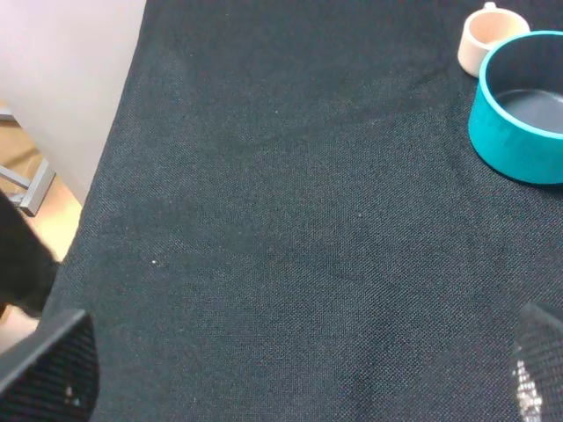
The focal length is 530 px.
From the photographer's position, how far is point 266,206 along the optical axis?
0.414m

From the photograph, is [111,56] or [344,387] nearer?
[344,387]

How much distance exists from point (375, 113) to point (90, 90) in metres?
0.479

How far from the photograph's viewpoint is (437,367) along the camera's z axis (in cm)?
34.2

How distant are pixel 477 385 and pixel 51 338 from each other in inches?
11.86

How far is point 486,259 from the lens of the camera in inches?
14.97

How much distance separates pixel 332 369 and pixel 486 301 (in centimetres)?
11.4

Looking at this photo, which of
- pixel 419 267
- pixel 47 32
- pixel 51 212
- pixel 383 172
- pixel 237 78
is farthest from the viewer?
pixel 51 212

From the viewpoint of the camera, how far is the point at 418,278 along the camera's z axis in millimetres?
376

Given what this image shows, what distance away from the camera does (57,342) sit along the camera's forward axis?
9.7 centimetres

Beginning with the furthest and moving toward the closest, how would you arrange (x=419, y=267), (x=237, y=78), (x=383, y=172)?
(x=237, y=78) → (x=383, y=172) → (x=419, y=267)

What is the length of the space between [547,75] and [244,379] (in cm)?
34.4

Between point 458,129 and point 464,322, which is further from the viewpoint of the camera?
point 458,129

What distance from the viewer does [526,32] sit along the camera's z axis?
0.424m

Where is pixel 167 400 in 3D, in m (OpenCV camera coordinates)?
(-0.072, 0.121, 0.341)

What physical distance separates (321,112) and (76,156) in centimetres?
57.3

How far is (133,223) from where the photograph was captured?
41.2 cm

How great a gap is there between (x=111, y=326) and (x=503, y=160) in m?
0.307

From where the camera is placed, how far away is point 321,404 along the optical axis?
33.3 cm

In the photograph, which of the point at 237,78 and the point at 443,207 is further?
the point at 237,78

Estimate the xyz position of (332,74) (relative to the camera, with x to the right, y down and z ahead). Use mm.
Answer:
(46, -122, 486)

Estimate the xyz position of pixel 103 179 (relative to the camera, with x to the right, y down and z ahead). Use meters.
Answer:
(-0.144, -0.024, 0.437)

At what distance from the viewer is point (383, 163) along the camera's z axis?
1.411ft
